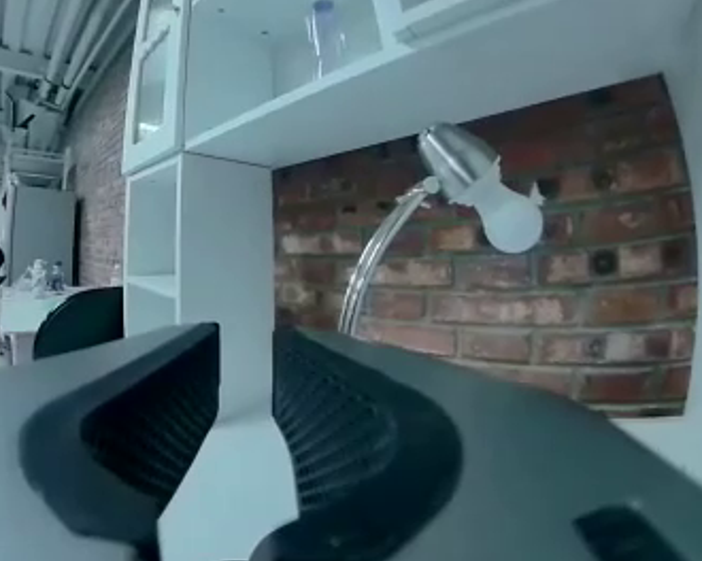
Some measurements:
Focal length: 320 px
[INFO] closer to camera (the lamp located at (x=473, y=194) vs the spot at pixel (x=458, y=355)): The lamp located at (x=473, y=194).
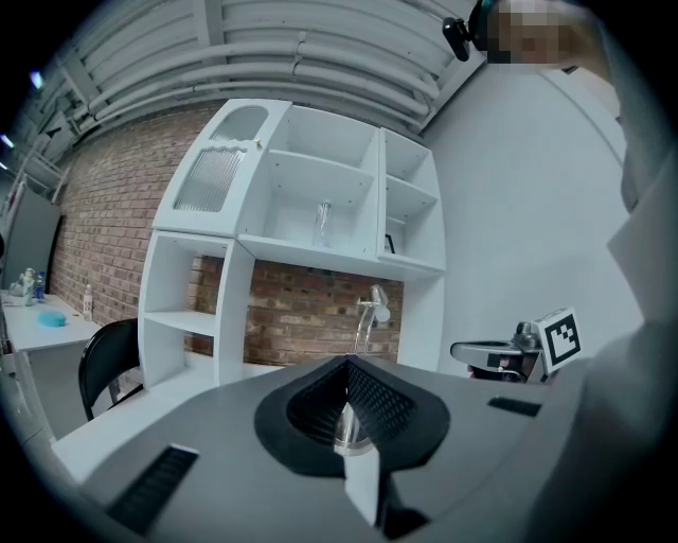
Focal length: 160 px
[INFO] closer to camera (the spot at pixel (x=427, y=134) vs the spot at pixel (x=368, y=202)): The spot at pixel (x=368, y=202).
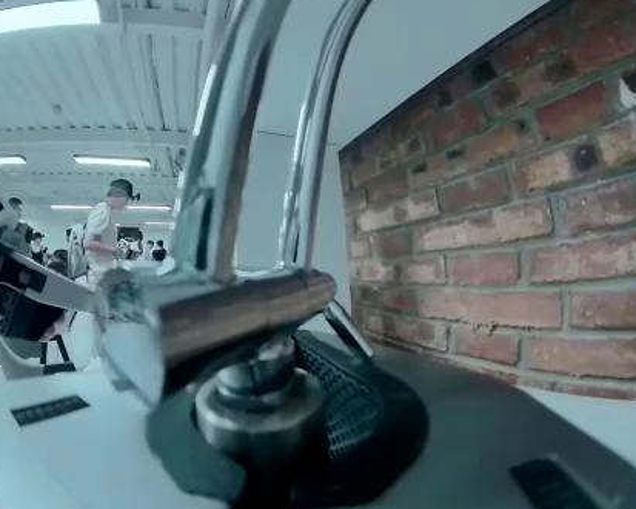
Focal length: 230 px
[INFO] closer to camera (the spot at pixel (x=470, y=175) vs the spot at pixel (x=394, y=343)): The spot at pixel (x=470, y=175).
